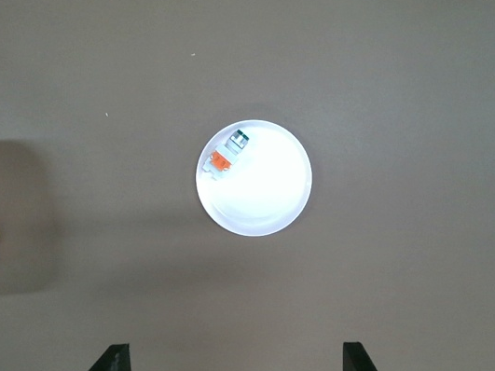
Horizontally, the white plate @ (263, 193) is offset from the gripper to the right.
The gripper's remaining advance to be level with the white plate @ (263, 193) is 17.3 inches.
